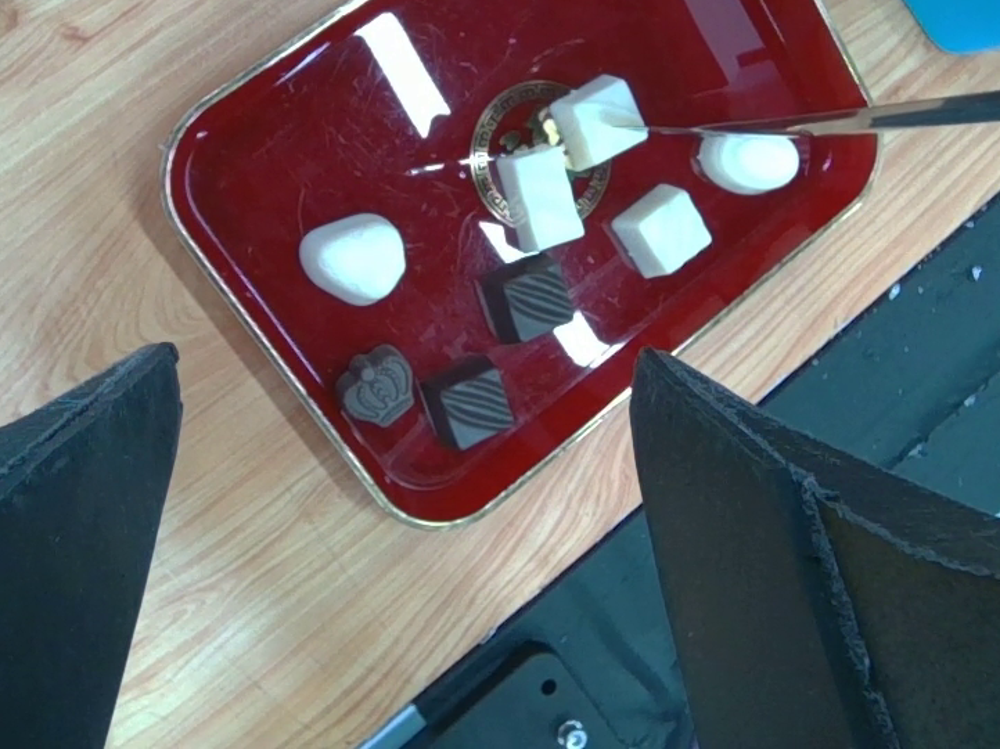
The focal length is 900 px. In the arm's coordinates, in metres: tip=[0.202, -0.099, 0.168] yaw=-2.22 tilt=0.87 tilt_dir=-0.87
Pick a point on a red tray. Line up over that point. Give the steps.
Red tray: at (349, 130)
Going straight down, the gripper lands at: (286, 297)
Gap right in the image ≈ 0.021 m
Gap up in the image ≈ 0.056 m
Image right, in the arm's axes = (cos(yaw), sin(yaw)) = (cos(-2.22), sin(-2.22)) = (-0.605, -0.797)
Image up, in the arm's axes = (-sin(yaw), cos(yaw)) = (0.797, -0.605)
Move = gap right * image right + gap up * image up = 0.021 * (-0.605, -0.797) + 0.056 * (0.797, -0.605) = (0.032, -0.051) m
Target = tip + move = (0.202, -0.099) + (0.032, -0.051) = (0.234, -0.150) m
Length of the move = sqrt(0.032^2 + (-0.051)^2) = 0.060 m
Lined up to begin with (within 0.02 m)? 0.060 >= 0.02, so no
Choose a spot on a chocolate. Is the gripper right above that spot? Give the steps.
Chocolate: at (528, 303)
Going straight down, the gripper lands at: (286, 297)
Gap right in the image ≈ 0.082 m
Gap up in the image ≈ -0.002 m
Image right, in the arm's axes = (cos(yaw), sin(yaw)) = (cos(-2.22), sin(-2.22)) = (-0.605, -0.797)
Image up, in the arm's axes = (-sin(yaw), cos(yaw)) = (0.797, -0.605)
Move = gap right * image right + gap up * image up = 0.082 * (-0.605, -0.797) + (-0.002) * (0.797, -0.605) = (-0.051, -0.064) m
Target = tip + move = (0.202, -0.099) + (-0.051, -0.064) = (0.151, -0.163) m
Length of the move = sqrt((-0.051)^2 + (-0.064)^2) = 0.082 m
Lined up (within 0.02 m)? 0.082 >= 0.02, so no
